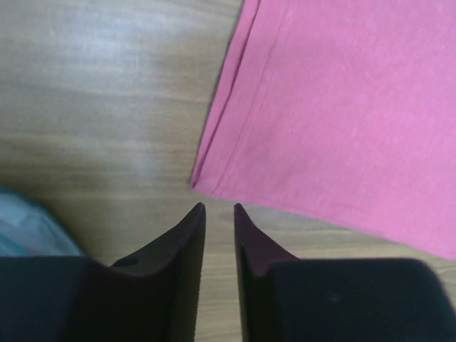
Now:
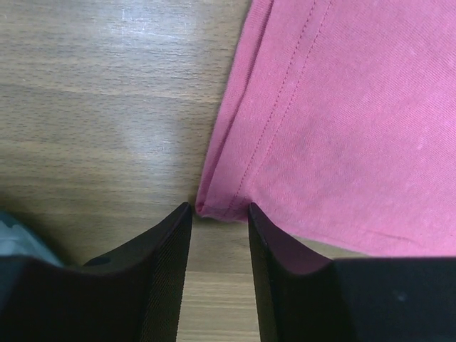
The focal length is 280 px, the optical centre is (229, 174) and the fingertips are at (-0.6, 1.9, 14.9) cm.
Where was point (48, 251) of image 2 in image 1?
[64, 230]
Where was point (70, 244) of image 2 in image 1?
[79, 224]
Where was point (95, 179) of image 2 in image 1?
[106, 166]
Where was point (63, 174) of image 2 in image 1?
[78, 163]
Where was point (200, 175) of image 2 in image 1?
[194, 160]
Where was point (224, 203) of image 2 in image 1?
[213, 182]
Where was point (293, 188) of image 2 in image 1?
[266, 169]
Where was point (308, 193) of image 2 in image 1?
[277, 172]
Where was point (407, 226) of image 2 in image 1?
[350, 196]
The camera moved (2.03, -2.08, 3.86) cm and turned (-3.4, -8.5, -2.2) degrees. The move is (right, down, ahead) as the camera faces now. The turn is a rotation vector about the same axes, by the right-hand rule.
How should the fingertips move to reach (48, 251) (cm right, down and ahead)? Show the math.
In image 1: (64, 230)
Lens distortion: small
Corrected for the turn = (64, 230) rotated by (3.4, 8.5, 2.2) degrees = (115, 204)
Parallax in x = 115 − 48 = 67 px
Pixels from centre = 115 − 229 = -114 px
Depth = (focal length × move right − pixels from centre × move ahead) / parallax = (280 × 2.03 − (-114) × 3.86) / 67 = (568.4 − (-440.04)) / 67 = 1008.44 / 67 = 15.1 cm
Right of the camera = (x − centre x) × depth / focal length = (48 − 229) × 15.1 / 280 = -9.8 cm
Down from the camera = (y − centre y) × depth / focal length = (251 − 174) × 15.1 / 280 = 4.2 cm
Offset = (right, down, depth) − fingertips = (-9.8, 4.2, 15.1) − (-0.6, 1.9, 14.9) = (-9.2, 2.3, 0.2) cm
Between the fingers? no
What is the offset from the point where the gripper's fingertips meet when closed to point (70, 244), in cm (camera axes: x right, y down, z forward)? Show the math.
In image 1: (79, 224)
Lens distortion: small
Corrected for the turn = (79, 224) rotated by (3.4, 8.5, 2.2) degrees = (128, 200)
Parallax in x = 128 − 70 = 58 px
Pixels from centre = 128 − 229 = -101 px
Depth = (focal length × move right − pixels from centre × move ahead) / parallax = (280 × 2.03 − (-101) × 3.86) / 58 = (568.4 − (-389.86)) / 58 = 958.26 / 58 = 16.5 cm
Right of the camera ≈ -9.5 cm
Down from the camera ≈ 4.2 cm
Offset = (right, down, depth) − fingertips = (-9.5, 4.2, 16.5) − (-0.6, 1.9, 14.9) = (-8.9, 2.3, 1.6) cm
Between the fingers? no
